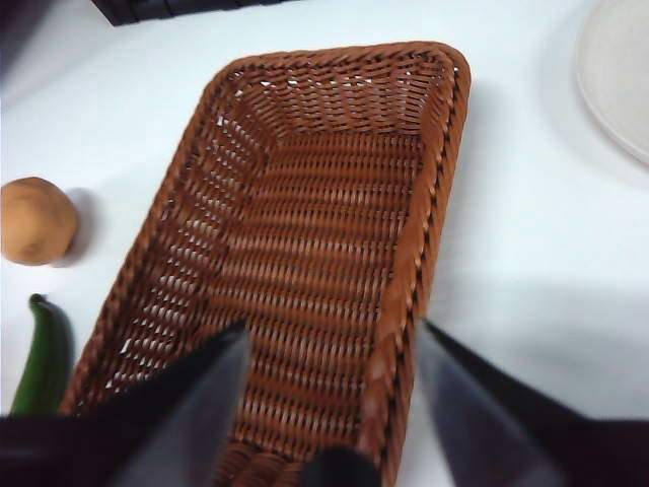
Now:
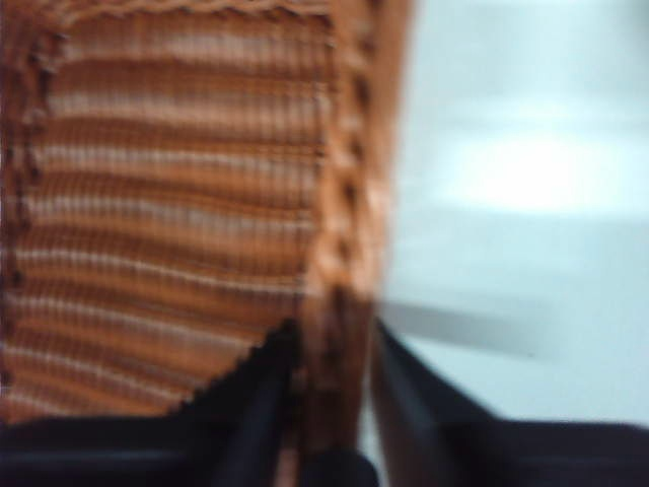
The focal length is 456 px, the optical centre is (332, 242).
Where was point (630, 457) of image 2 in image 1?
on the gripper
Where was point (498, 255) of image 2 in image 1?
[500, 242]
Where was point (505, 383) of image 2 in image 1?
[505, 302]
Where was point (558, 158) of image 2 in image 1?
[528, 200]
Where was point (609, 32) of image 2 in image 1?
[549, 151]
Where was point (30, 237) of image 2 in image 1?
[241, 228]
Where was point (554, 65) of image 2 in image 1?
[524, 163]
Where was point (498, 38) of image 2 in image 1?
[498, 152]
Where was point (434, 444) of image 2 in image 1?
on the gripper
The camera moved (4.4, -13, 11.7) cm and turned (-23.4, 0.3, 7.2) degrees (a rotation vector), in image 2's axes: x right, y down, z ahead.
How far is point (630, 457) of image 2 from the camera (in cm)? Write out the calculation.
Match in image 1: it moves with the camera, so can't triangulate
Depth ~ 5.3 cm
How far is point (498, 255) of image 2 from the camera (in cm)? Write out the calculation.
Match in image 1: (500, 242)
Lens distortion: small
Corrected for the turn = (500, 242) rotated by (23.4, -0.3, -7.2) degrees = (500, 21)
Shift in y = 21 - 255 = -234 px
Pixels from centre = 21 - 242 = -221 px
Depth = (focal length * move down - pixels from centre * move ahead) / shift = (456 * (-13) - (-221) * 11.7) / (-234) = (-5928 - (-2585.7)) / (-234) = -3342.3 / (-234) = 14.3 cm
